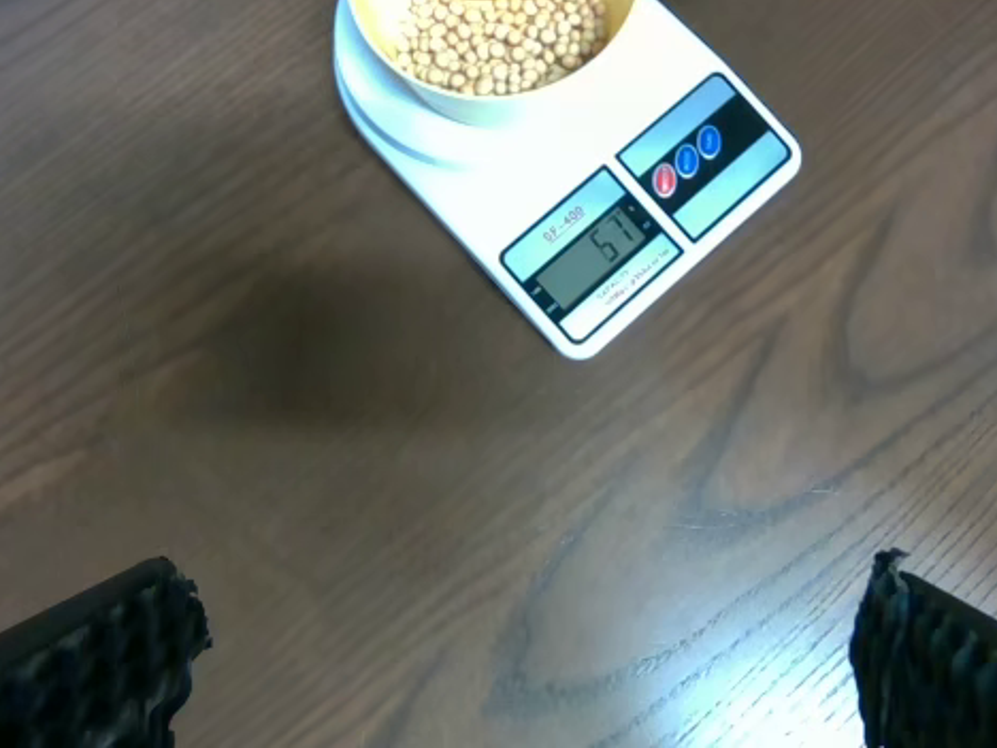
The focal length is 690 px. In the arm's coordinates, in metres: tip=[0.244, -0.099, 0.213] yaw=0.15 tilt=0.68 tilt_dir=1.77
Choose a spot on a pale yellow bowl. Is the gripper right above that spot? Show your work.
Pale yellow bowl: pixel (486, 107)
Spot straight below the gripper: (546, 548)
Gap right in the image ≈ -0.025 m
Gap up in the image ≈ 0.179 m
Image right, in the arm's axes = (cos(yaw), sin(yaw)) = (cos(0.15), sin(0.15)) = (0.989, 0.149)
Image up, in the arm's axes = (-sin(yaw), cos(yaw)) = (-0.149, 0.989)
Move = gap right × image right + gap up × image up = -0.025 × (0.989, 0.149) + 0.179 × (-0.149, 0.989) = (-0.051, 0.173) m
Goal = tip + move = (0.244, -0.099) + (-0.051, 0.173) = (0.193, 0.074) m
Length of the move = √((-0.051)² + 0.173²) = 0.180 m
Lined up (within 0.02 m)? 0.180 ≥ 0.02, so no
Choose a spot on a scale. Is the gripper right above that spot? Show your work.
Scale: pixel (591, 197)
Spot straight below the gripper: (546, 548)
Gap right in the image ≈ 0.021 m
Gap up in the image ≈ 0.159 m
Image right, in the arm's axes = (cos(yaw), sin(yaw)) = (cos(0.15), sin(0.15)) = (0.989, 0.149)
Image up, in the arm's axes = (-sin(yaw), cos(yaw)) = (-0.149, 0.989)
Move = gap right × image right + gap up × image up = 0.021 × (0.989, 0.149) + 0.159 × (-0.149, 0.989) = (-0.003, 0.160) m
Goal = tip + move = (0.244, -0.099) + (-0.003, 0.160) = (0.241, 0.061) m
Length of the move = √((-0.003)² + 0.160²) = 0.160 m
Lined up (within 0.02 m)? 0.160 ≥ 0.02, so no
